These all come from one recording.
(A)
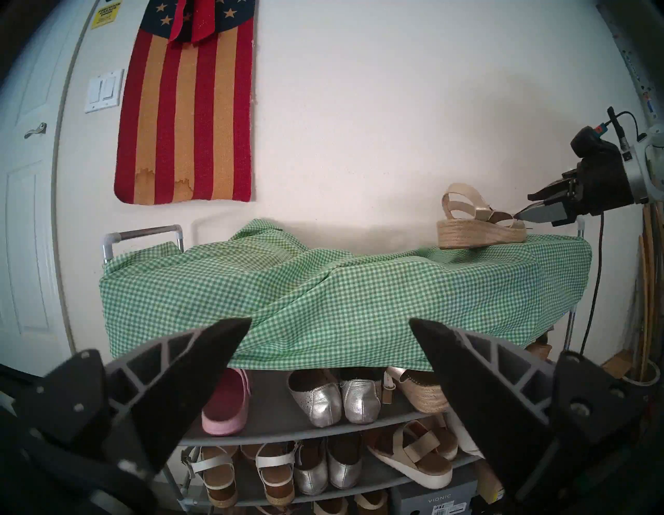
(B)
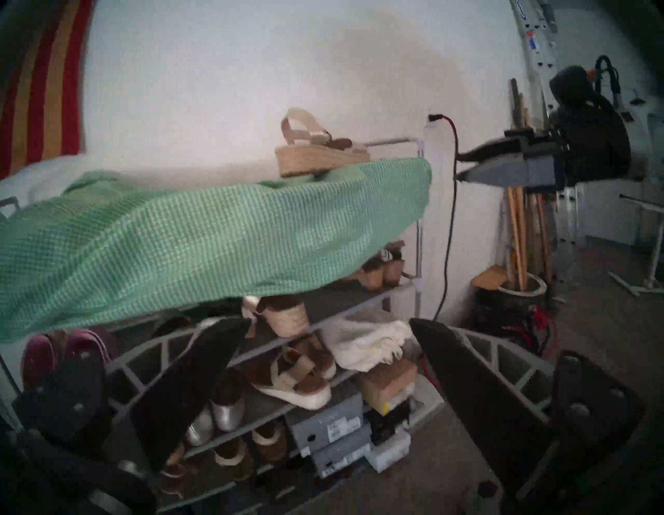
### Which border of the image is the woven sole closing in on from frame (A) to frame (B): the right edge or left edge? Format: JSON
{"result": "left edge"}

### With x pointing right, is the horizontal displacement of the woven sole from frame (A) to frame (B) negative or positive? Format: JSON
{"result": "negative"}

